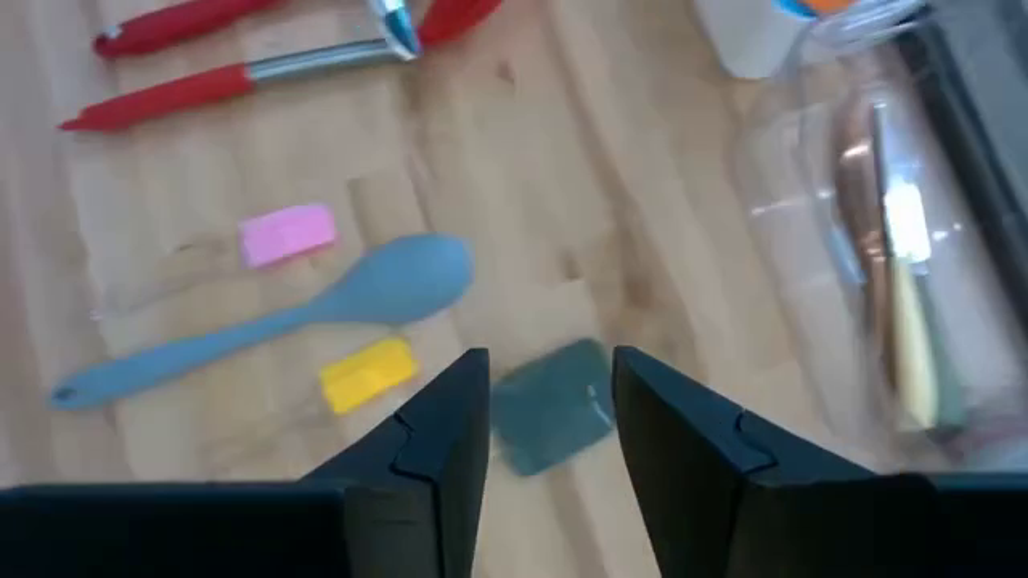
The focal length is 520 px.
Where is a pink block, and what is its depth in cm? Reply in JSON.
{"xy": [291, 233], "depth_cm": 34.2}
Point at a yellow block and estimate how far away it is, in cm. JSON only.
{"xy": [367, 373], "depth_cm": 33.1}
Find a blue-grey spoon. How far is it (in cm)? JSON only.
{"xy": [275, 326], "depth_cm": 33.5}
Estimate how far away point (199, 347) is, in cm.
33.1
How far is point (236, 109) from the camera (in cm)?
35.8
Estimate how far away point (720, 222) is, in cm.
35.4
